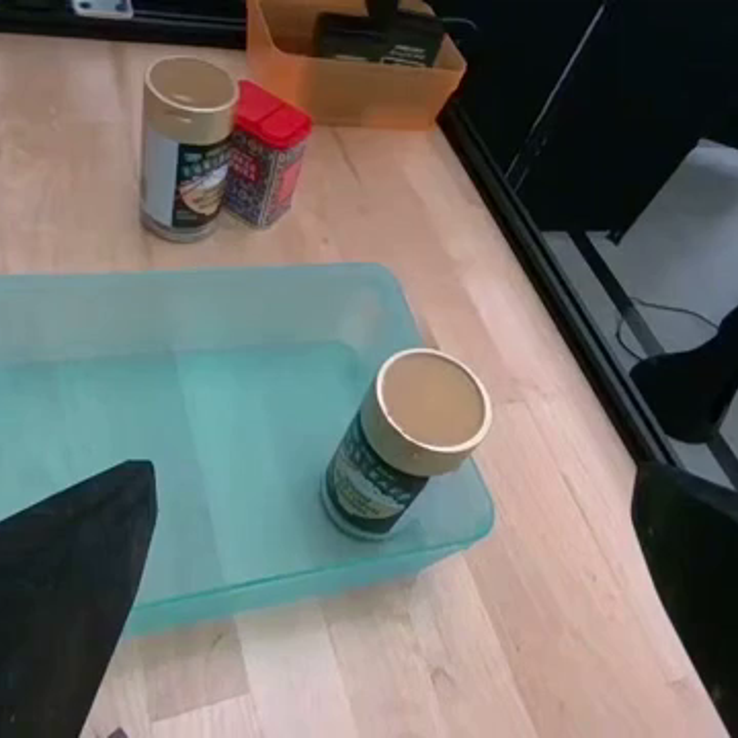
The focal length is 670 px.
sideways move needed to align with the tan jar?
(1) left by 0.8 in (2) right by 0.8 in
(2)
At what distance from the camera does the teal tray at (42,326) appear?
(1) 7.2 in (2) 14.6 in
(2)
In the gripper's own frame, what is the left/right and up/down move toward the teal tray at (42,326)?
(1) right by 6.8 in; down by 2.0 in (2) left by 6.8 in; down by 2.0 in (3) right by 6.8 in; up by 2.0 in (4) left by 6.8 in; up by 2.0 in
(2)
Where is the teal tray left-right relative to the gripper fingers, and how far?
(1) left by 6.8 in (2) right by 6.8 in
(1)
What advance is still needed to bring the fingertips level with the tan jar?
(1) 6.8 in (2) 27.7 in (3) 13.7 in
(1)
